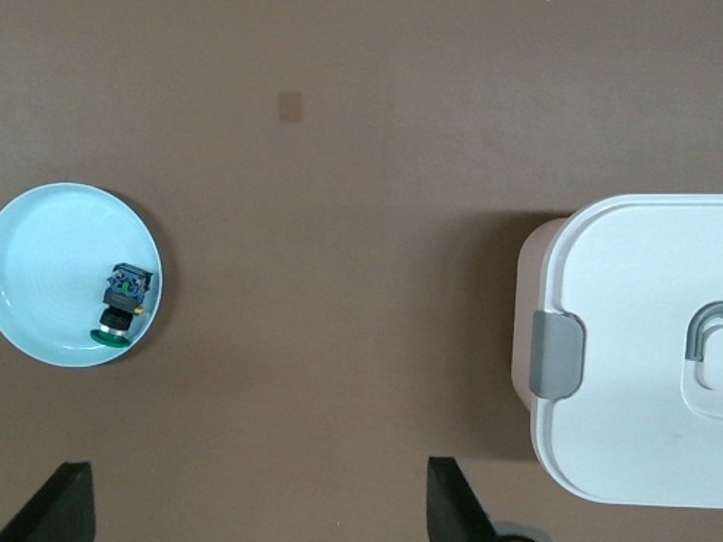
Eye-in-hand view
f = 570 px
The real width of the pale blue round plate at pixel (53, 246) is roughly 7.3 inches.
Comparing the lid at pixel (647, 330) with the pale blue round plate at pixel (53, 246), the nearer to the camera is the lid.
